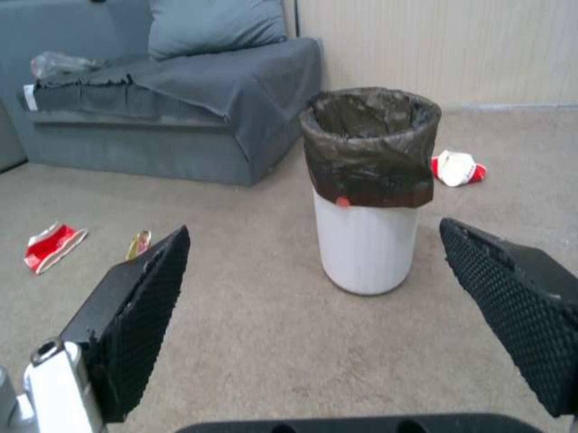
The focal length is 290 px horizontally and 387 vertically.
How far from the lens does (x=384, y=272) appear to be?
0.58m

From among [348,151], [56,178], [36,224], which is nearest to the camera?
[348,151]

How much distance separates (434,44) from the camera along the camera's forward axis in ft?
4.46

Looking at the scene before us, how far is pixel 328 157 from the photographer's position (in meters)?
0.50

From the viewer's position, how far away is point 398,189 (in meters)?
0.49

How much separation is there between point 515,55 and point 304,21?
965mm

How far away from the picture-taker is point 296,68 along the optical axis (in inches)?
46.52

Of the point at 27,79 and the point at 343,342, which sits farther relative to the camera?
the point at 27,79

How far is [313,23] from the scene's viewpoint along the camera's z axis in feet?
5.00

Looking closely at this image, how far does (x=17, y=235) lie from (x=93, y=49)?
1081mm

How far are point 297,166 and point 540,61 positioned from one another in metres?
1.09

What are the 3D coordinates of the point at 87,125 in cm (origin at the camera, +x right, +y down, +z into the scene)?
(-88.3, -31.2, 128.7)

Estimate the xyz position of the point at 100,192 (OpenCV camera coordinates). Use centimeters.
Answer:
(-74.7, -8.3, 117.2)

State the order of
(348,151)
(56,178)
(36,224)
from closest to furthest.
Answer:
(348,151) < (36,224) < (56,178)

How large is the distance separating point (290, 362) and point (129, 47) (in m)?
1.95

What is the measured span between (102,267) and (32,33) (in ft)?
4.23

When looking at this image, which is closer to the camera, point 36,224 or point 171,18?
point 36,224

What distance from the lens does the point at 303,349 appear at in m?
0.54

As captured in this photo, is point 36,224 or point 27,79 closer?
point 36,224

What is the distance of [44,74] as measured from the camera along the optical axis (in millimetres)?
1368

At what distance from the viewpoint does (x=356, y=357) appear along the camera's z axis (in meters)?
0.51

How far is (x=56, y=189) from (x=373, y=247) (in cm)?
135.0

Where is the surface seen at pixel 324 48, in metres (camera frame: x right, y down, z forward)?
(0.193, -0.678, 1.553)
